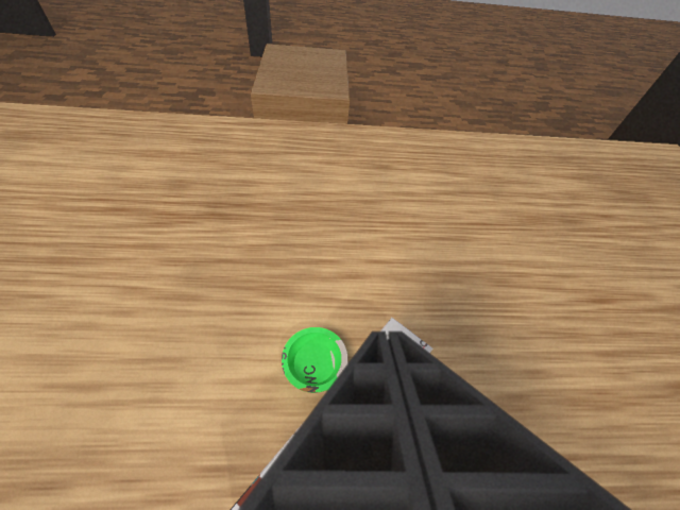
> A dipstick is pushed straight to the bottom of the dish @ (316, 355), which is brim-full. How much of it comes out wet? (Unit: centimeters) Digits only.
1.1
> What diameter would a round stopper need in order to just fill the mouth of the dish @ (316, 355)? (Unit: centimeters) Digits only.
4.3
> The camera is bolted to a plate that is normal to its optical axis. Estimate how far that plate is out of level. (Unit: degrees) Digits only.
38
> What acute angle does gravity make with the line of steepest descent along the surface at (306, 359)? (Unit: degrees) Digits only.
90
